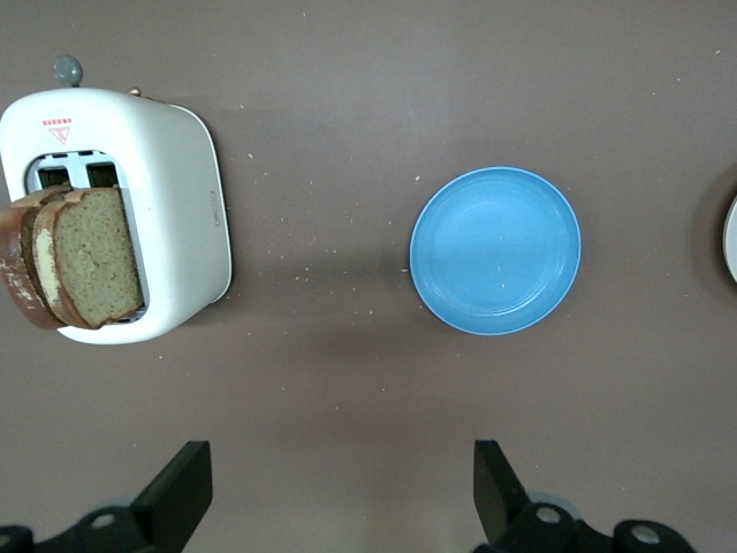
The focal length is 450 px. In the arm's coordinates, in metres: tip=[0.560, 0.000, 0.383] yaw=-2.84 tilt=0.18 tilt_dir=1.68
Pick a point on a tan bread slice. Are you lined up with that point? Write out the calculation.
Tan bread slice: pixel (83, 248)
Going straight down, the gripper lands at: (375, 246)
Offset right in the picture ~ -0.217 m
Offset up in the picture ~ 0.042 m
Picture right, in the arm's axes = (cos(yaw), sin(yaw)) = (cos(-2.84), sin(-2.84)) = (-0.955, -0.297)
Picture up, in the arm's axes = (-sin(yaw), cos(yaw)) = (0.297, -0.955)
Move = offset right * picture right + offset up * picture up = -0.217 * (-0.955, -0.297) + 0.042 * (0.297, -0.955) = (0.220, 0.024) m
Target = tip + move = (0.560, 0.000) + (0.220, 0.024) = (0.780, 0.024) m
Distance to move = sqrt(0.220**2 + 0.024**2) = 0.221 m
Lined up (within 0.02 m)? 0.221 >= 0.02, so no
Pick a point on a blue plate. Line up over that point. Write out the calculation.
Blue plate: pixel (495, 248)
Going straight down, the gripper lands at: (375, 246)
Offset right in the picture ~ 0.145 m
Offset up in the picture ~ -0.002 m
Picture right, in the arm's axes = (cos(yaw), sin(yaw)) = (cos(-2.84), sin(-2.84)) = (-0.955, -0.297)
Picture up, in the arm's axes = (-sin(yaw), cos(yaw)) = (0.297, -0.955)
Move = offset right * picture right + offset up * picture up = 0.145 * (-0.955, -0.297) + (-0.002) * (0.297, -0.955) = (-0.139, -0.041) m
Target = tip + move = (0.560, 0.000) + (-0.139, -0.041) = (0.421, -0.041) m
Distance to move = sqrt((-0.139)**2 + (-0.041)**2) = 0.145 m
Lined up before the move (within 0.02 m)? 0.145 >= 0.02, so no
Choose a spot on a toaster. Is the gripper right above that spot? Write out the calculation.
Toaster: pixel (85, 137)
Going straight down, the gripper lands at: (375, 246)
Offset right in the picture ~ -0.230 m
Offset up in the picture ~ 0.125 m
Picture right, in the arm's axes = (cos(yaw), sin(yaw)) = (cos(-2.84), sin(-2.84)) = (-0.955, -0.297)
Picture up, in the arm's axes = (-sin(yaw), cos(yaw)) = (0.297, -0.955)
Move = offset right * picture right + offset up * picture up = -0.230 * (-0.955, -0.297) + 0.125 * (0.297, -0.955) = (0.257, -0.051) m
Target = tip + move = (0.560, 0.000) + (0.257, -0.051) = (0.817, -0.051) m
Distance to move = sqrt(0.257**2 + (-0.051)**2) = 0.262 m
Lined up (within 0.02 m)? 0.262 >= 0.02, so no
